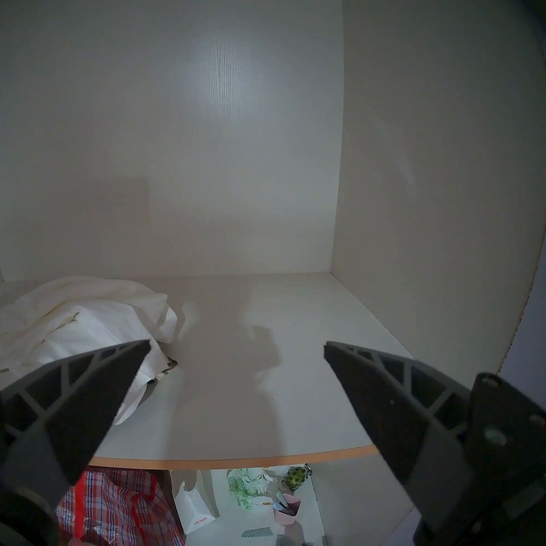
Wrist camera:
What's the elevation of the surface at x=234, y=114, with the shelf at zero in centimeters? 38.8
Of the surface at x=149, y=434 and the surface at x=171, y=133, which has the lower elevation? surface at x=149, y=434
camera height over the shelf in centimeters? 25.8
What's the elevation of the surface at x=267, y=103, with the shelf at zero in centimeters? 41.1
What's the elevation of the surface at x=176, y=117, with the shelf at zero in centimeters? 38.6
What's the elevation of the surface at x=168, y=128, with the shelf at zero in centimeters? 36.3
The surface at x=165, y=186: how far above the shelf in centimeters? 23.2
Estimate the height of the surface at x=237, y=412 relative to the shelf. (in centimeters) 0.0
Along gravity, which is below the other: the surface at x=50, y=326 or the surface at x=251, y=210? surface at x=50, y=326
